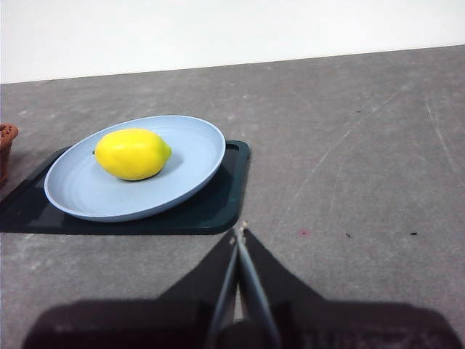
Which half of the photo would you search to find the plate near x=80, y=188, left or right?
left
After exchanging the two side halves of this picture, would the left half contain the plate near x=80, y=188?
no
